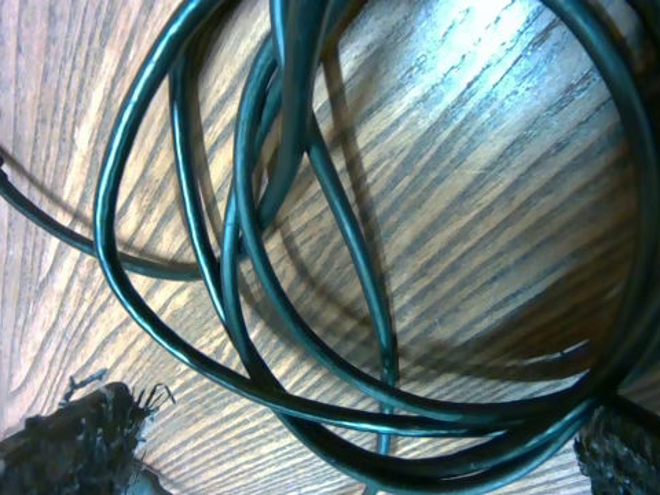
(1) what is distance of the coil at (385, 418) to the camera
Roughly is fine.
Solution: Roughly 11 cm.
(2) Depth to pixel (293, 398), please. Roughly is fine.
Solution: Roughly 11 cm.
